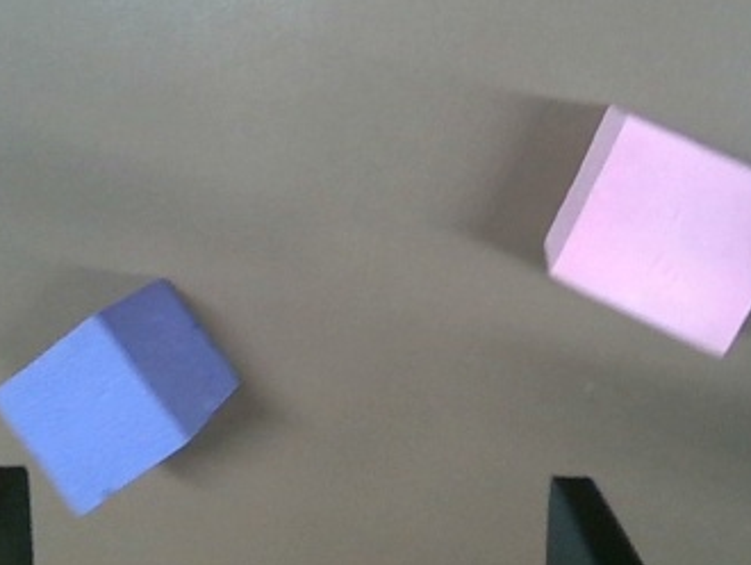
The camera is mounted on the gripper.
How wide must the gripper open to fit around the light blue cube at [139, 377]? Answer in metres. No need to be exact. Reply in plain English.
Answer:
The estimated width of the light blue cube at [139, 377] is 0.06 m.
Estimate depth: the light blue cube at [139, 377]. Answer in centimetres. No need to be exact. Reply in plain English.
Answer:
The distance from the camera to the light blue cube at [139, 377] is 33 cm.
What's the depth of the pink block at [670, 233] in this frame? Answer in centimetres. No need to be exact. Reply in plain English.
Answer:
The pink block at [670, 233] is at a depth of 29 cm.
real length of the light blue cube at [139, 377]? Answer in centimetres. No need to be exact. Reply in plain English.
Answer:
Physically, the light blue cube at [139, 377] is about 8 cm in length.
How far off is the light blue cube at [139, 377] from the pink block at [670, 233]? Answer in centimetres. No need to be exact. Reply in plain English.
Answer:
Between the pink block at [670, 233] and the light blue cube at [139, 377], the distance is 19 cm.
